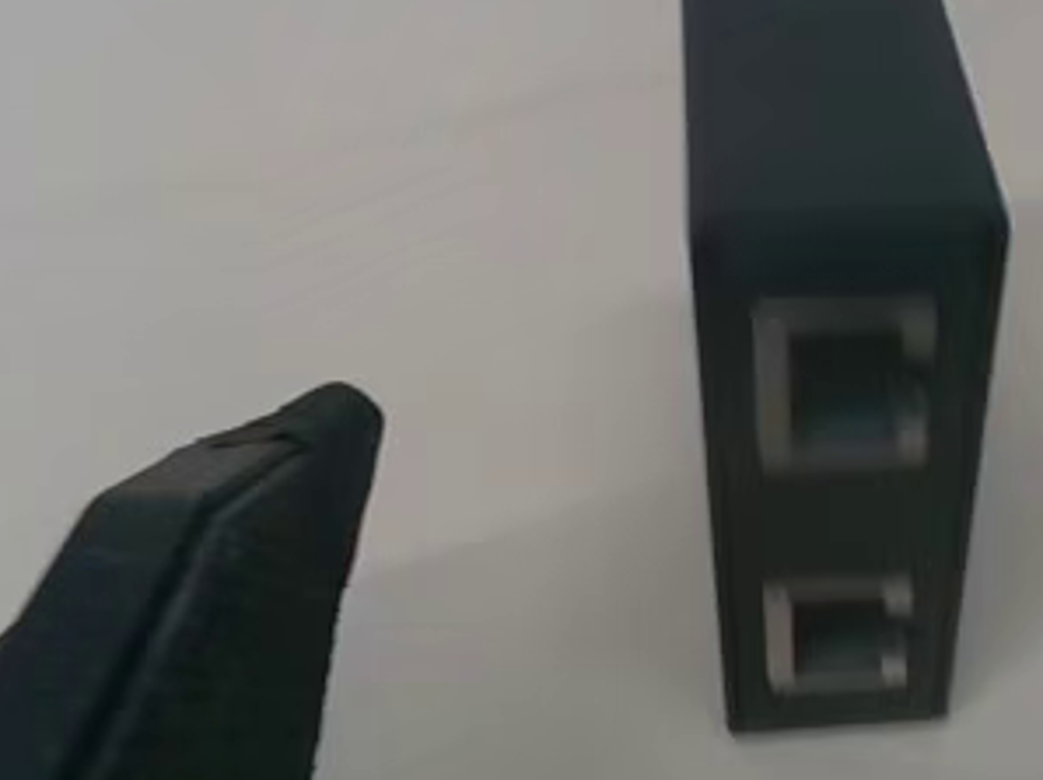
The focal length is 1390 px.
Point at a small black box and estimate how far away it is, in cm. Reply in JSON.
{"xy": [831, 180], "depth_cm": 8.7}
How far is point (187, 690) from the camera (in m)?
0.067
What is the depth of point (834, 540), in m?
0.098
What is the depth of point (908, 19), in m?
0.102
